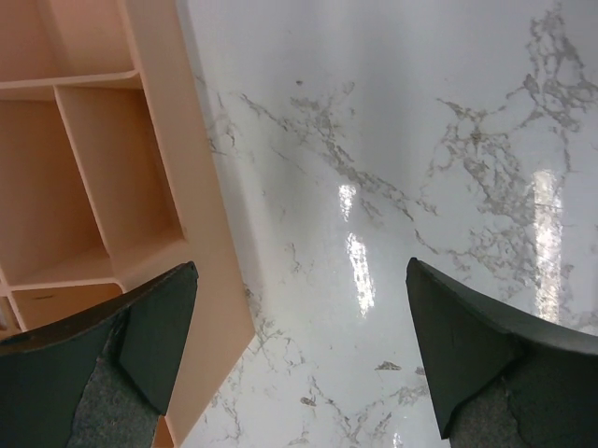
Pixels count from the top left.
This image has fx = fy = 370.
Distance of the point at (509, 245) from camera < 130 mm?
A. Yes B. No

B

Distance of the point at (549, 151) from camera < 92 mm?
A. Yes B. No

B

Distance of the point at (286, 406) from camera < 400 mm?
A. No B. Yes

B

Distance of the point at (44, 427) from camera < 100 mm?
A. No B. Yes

B

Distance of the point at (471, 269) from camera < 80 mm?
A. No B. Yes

A

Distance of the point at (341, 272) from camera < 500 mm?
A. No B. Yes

B

